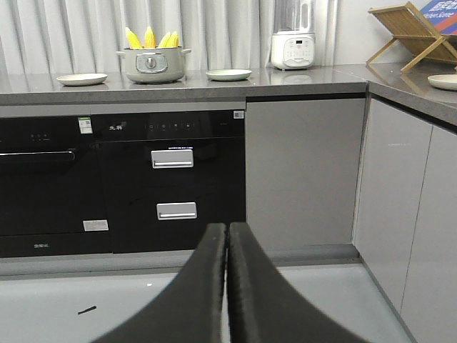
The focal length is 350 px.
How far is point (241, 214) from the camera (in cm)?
151.5
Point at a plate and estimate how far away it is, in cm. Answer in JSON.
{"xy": [75, 78], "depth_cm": 145.6}
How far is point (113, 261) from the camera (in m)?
1.577
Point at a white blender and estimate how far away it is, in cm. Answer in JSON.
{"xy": [294, 38], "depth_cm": 165.7}
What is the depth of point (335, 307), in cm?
134.3
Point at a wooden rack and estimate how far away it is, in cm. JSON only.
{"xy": [410, 28], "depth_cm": 153.9}
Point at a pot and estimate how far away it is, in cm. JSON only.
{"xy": [159, 64], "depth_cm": 136.1}
